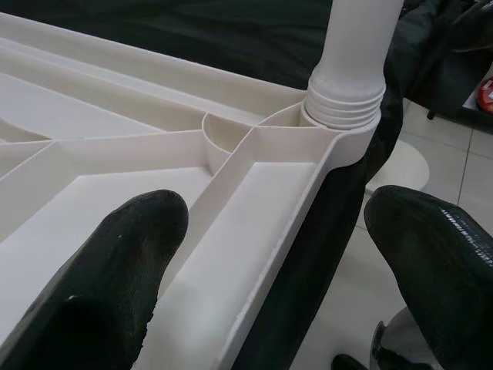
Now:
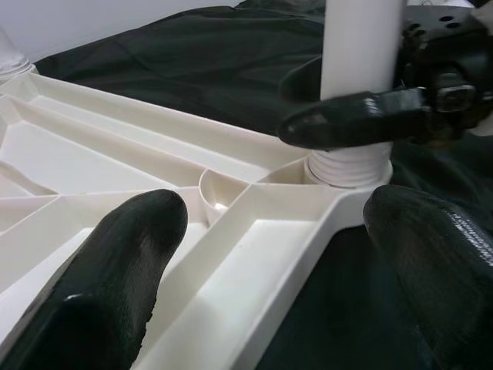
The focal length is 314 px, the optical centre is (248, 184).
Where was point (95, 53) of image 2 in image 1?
out of view
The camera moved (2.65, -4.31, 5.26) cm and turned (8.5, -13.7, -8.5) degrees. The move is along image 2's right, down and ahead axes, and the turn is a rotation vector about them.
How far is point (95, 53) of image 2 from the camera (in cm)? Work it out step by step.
Match in image 1: out of view, so can't triangulate
Depth ≈ 43.2 cm
